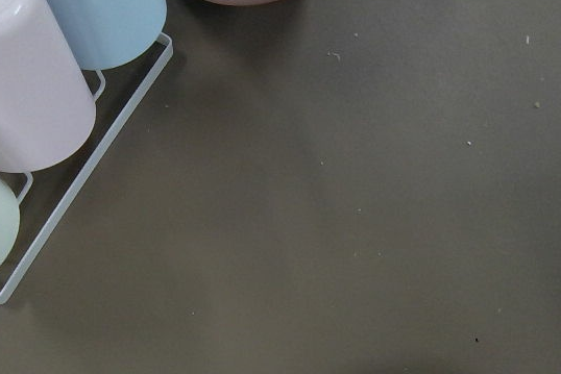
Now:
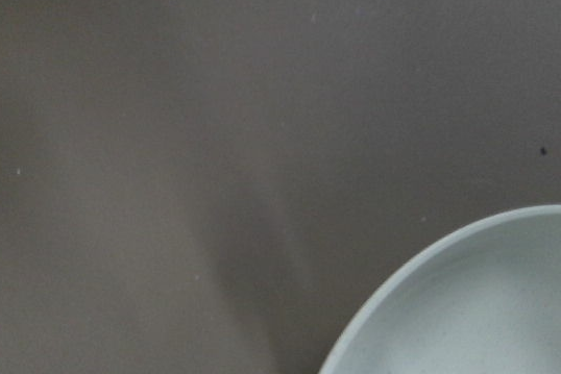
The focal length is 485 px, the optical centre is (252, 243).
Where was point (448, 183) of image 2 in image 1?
[417, 356]
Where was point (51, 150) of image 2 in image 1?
[211, 310]
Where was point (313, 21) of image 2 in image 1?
[352, 261]
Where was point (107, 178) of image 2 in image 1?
[237, 329]
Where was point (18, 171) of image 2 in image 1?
[193, 319]
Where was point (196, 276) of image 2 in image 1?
out of view
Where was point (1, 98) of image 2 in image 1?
[190, 280]
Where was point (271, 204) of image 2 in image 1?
[320, 354]
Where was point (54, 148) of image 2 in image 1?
[213, 309]
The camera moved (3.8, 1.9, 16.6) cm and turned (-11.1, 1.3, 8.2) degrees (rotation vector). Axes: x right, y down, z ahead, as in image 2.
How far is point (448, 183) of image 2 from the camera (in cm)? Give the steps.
In image 1: (417, 356)
Lens distortion: small
With the camera's turn undone = (417, 356) rotated by (11.1, -1.3, -8.2) degrees = (409, 237)
Parallax in y = 237 − 183 = 54 px
Pixels from centre = 237 − 243 = -6 px
Depth = (focal length × move down − pixels from centre × move ahead) ÷ parallax = (485 × 1.9 − (-6) × 16.6) ÷ 54 = (921.5 − (-99.6)) ÷ 54 = 1021.1 ÷ 54 = 18.9 cm
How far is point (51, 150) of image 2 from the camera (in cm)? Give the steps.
In image 1: (211, 310)
Lens distortion: small
With the camera's turn undone = (211, 310) rotated by (11.1, -1.3, -8.2) degrees = (204, 222)
Parallax in x = 204 − 51 = 153 px
Pixels from centre = 204 − 252 = -48 px
Depth = (focal length × move right − pixels from centre × move ahead) ÷ parallax = (485 × 3.8 − (-48) × 16.6) ÷ 153 = (1843 − (-796.8)) ÷ 153 = 2639.8 ÷ 153 = 17.3 cm
